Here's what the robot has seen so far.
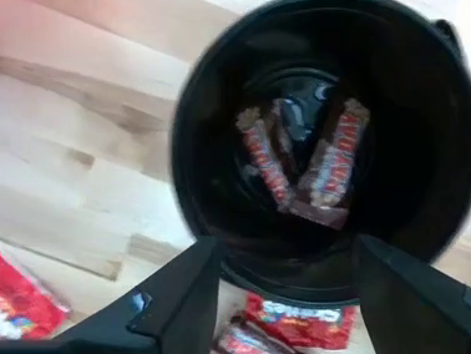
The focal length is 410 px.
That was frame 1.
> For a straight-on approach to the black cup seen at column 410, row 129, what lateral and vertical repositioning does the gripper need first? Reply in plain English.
Just 8 cm to the right and 0 cm up.
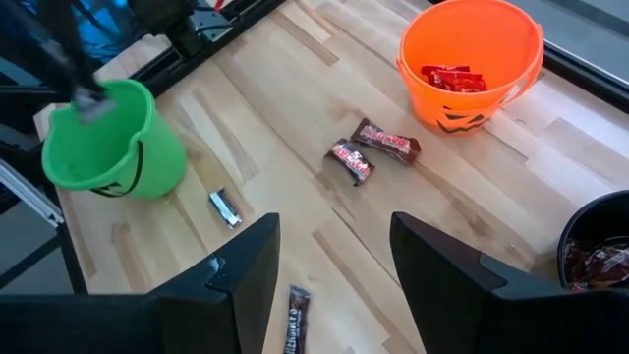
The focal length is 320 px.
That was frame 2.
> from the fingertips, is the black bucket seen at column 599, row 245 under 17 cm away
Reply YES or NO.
NO
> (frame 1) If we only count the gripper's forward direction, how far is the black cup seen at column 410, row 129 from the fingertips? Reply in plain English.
The black cup seen at column 410, row 129 is 14 cm ahead.
